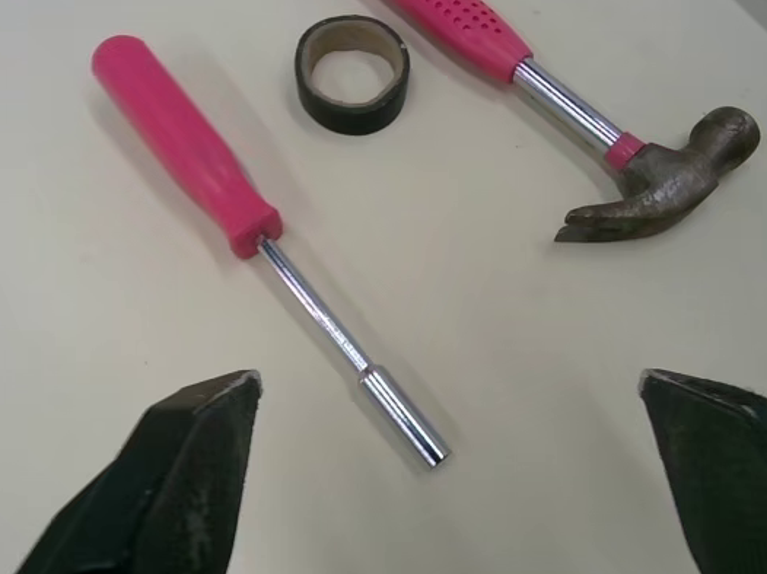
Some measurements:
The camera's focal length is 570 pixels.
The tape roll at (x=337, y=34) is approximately 1.5 inches in width.
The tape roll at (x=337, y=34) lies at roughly 7.9 inches from the camera.
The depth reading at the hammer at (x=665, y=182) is 7.2 inches.
